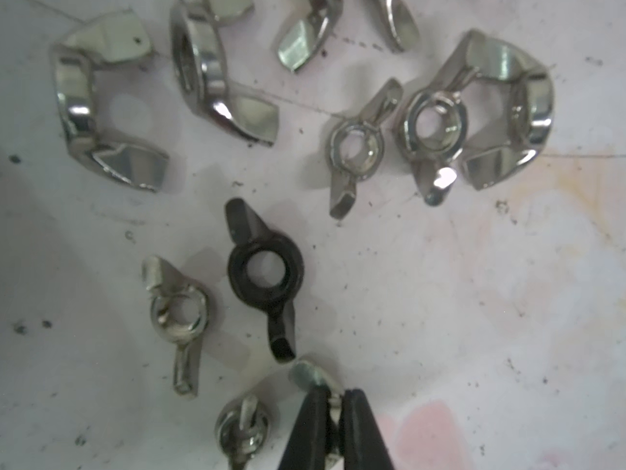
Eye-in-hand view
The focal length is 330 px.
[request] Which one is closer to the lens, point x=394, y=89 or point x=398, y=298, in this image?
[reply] Point x=394, y=89.
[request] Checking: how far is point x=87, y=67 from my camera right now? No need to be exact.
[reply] ~0.07 metres.
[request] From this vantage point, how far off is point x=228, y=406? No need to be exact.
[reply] ~0.10 metres.
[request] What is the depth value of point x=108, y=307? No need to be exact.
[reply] ~0.10 metres.
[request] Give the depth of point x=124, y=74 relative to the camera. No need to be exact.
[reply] ~0.08 metres.
